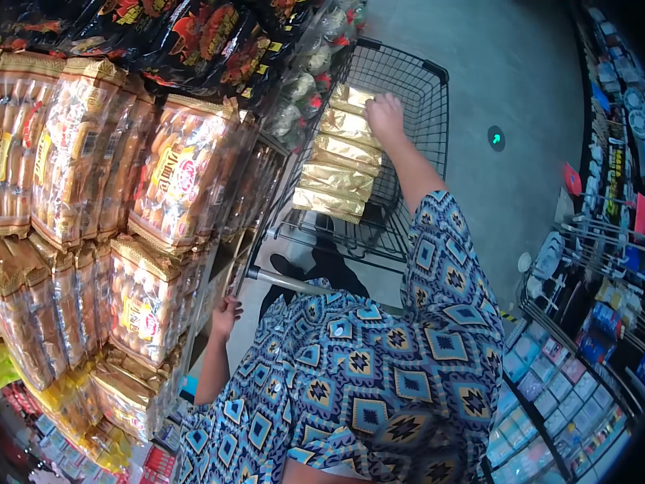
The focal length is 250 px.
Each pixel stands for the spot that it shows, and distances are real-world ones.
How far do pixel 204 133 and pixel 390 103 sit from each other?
0.409 m

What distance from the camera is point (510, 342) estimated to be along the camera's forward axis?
1.571 m

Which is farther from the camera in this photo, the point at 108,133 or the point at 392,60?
the point at 392,60

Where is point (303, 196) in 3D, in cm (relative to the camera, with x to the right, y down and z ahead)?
(-5.0, -12.1, 65.4)

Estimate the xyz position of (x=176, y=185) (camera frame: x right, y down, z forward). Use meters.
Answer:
(-0.300, -0.118, 0.439)

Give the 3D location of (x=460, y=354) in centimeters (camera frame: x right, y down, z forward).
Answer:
(12.9, 10.1, 18.5)

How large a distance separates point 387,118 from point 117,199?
61.2 cm

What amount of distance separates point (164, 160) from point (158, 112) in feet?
0.441

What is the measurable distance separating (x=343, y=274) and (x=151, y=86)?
0.783 m

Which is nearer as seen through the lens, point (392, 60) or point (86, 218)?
point (86, 218)

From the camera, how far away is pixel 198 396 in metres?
0.404

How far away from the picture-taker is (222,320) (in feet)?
1.889

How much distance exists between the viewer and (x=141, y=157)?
0.428 metres

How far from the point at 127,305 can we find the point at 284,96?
776 mm

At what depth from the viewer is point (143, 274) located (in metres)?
0.443

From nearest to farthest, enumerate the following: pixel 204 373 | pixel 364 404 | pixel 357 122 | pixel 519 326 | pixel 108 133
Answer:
1. pixel 364 404
2. pixel 108 133
3. pixel 204 373
4. pixel 357 122
5. pixel 519 326

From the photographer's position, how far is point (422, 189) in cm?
43.1

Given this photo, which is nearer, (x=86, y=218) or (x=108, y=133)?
(x=108, y=133)

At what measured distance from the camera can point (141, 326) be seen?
18.41 inches

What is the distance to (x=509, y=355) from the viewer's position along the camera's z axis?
146.1cm

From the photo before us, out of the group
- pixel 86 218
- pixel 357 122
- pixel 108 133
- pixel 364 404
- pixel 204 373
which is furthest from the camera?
pixel 357 122

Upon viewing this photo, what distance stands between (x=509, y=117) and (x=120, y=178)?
2.126 metres

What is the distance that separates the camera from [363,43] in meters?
0.568
